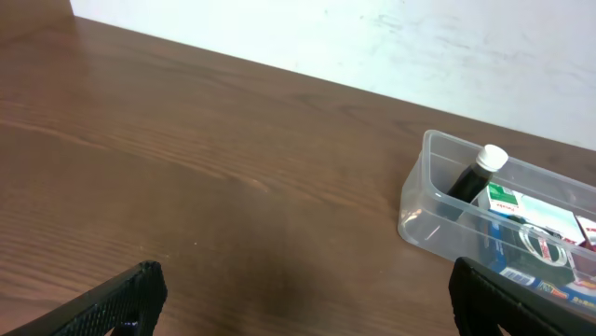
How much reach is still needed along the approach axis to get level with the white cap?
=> 10.2 inches
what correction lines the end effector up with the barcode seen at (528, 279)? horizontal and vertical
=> right: 10.7 inches / down: 7.9 inches
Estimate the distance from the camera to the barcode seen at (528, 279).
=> 13.9 inches
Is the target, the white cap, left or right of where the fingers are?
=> right
